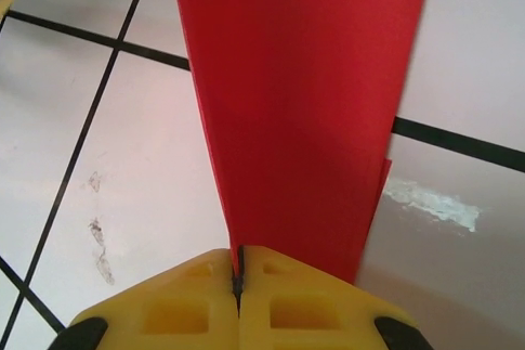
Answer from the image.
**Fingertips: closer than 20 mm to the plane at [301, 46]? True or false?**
False

